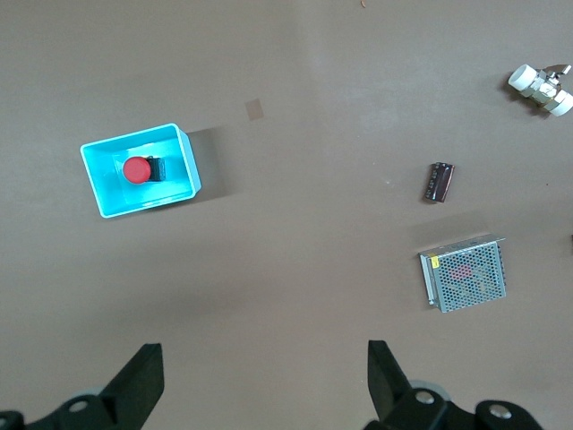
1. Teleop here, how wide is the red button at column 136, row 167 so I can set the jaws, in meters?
0.038 m.
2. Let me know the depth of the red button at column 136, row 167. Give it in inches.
19.1 in.
